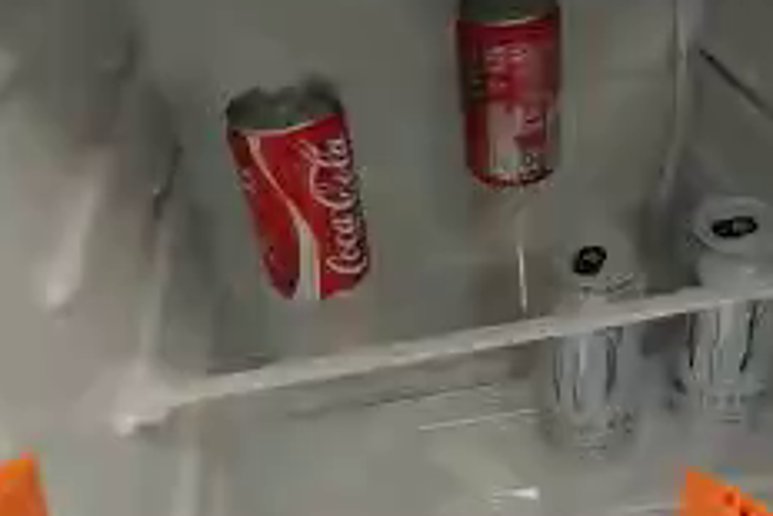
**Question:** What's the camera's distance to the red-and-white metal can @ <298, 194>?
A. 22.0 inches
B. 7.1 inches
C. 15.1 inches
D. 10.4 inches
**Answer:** C

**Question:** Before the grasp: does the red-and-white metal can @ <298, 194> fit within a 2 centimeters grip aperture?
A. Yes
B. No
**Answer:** B

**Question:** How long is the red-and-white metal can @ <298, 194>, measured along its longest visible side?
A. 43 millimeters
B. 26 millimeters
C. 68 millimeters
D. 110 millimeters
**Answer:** D

